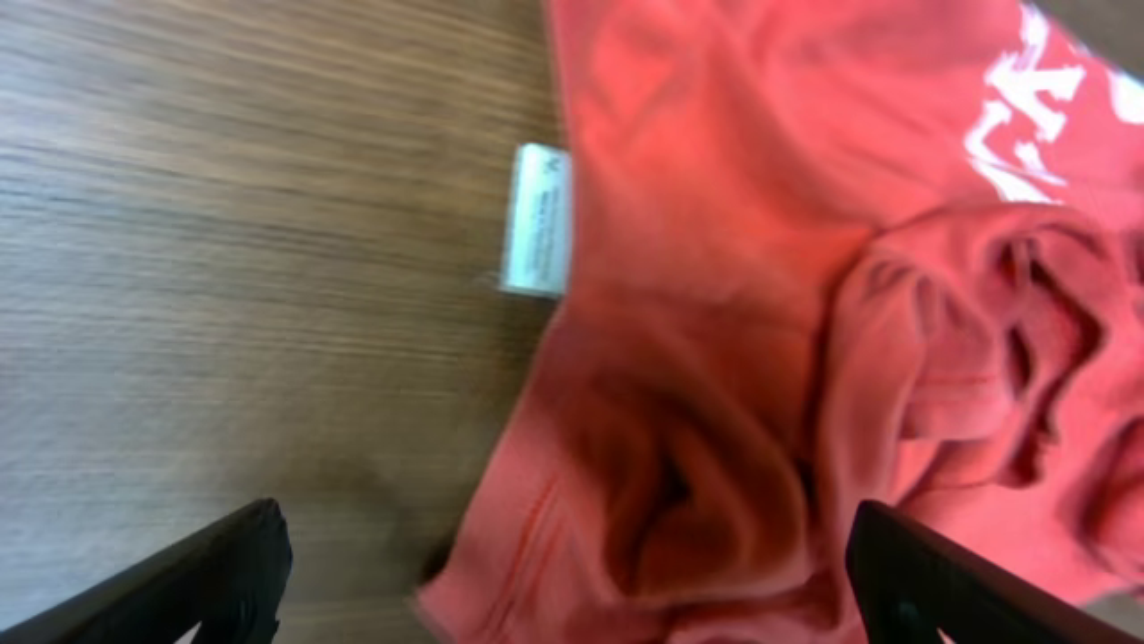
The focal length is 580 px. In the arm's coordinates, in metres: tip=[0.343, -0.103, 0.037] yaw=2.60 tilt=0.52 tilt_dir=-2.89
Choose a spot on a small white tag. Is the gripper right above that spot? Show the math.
Small white tag: at (538, 235)
Going straight down, the gripper lands at: (497, 448)
Gap right in the picture ≈ 0.010 m
Gap up in the picture ≈ 0.051 m
Picture right, in the arm's axes = (cos(yaw), sin(yaw)) = (cos(2.60), sin(2.60)) = (-0.857, 0.516)
Picture up, in the arm's axes = (-sin(yaw), cos(yaw)) = (-0.516, -0.857)
Move = gap right * picture right + gap up * picture up = 0.010 * (-0.857, 0.516) + 0.051 * (-0.516, -0.857) = (-0.035, -0.039) m
Goal = tip + move = (0.343, -0.103) + (-0.035, -0.039) = (0.308, -0.142) m
Distance to move = sqrt((-0.035)^2 + (-0.039)^2) = 0.052 m
Lined up (within 0.02 m)? 0.052 >= 0.02, so no
